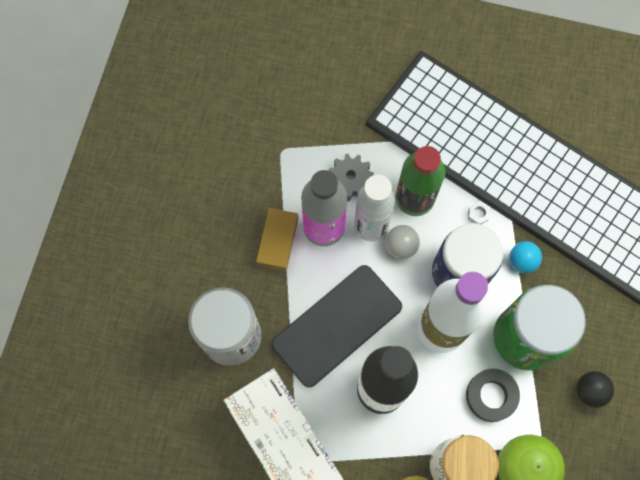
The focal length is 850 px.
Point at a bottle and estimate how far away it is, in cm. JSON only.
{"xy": [420, 181], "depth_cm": 99.3}
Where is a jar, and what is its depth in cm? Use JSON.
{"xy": [539, 327], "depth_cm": 93.3}
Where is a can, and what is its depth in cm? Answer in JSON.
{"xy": [225, 326], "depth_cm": 94.7}
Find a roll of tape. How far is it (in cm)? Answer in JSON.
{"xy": [508, 391], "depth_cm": 101.4}
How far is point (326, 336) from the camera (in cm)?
104.4
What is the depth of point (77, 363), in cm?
104.7
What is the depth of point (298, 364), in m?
1.035
